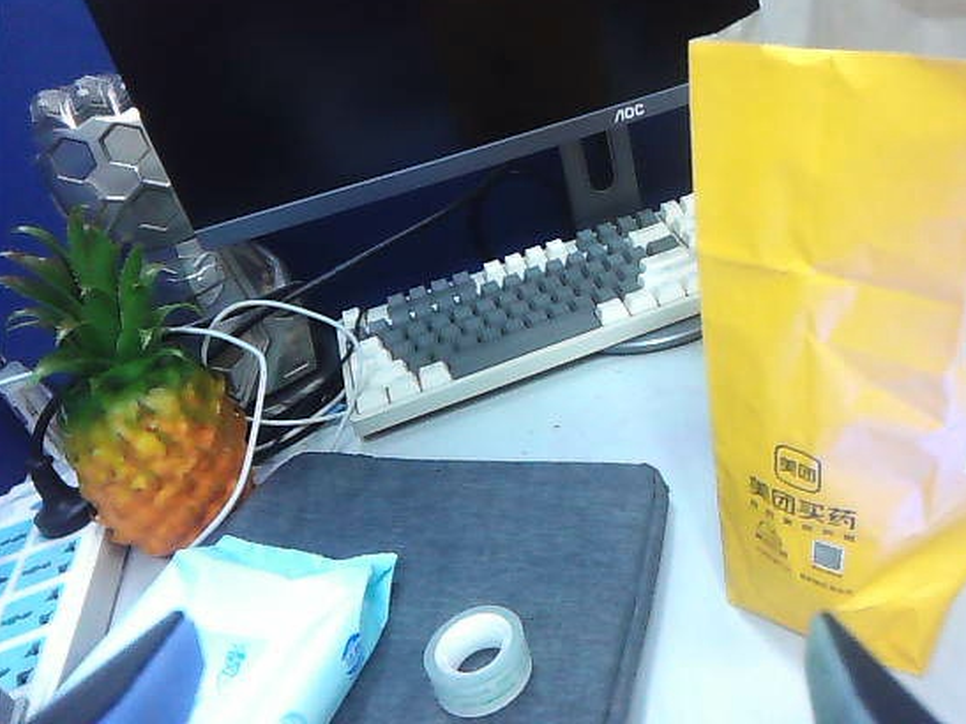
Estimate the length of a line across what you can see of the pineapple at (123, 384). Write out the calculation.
Real size ≈ 20.4 cm
Opposite edges: (37, 229), (203, 527)
Size in the image = √((203 - 37)² + (527 - 229)²) = 341 px
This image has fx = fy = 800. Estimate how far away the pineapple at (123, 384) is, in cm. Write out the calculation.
Depth = focal length × real size / size in the image = 800 × 20.4 / 341 = 47.9 cm
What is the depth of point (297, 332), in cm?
63.4
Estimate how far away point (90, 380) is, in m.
0.48
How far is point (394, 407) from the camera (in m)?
0.58
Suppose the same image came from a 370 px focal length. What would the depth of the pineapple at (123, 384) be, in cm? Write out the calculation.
Depth = focal length × real size / size in the image = 370 × 20.4 / 341 = 22.1 cm
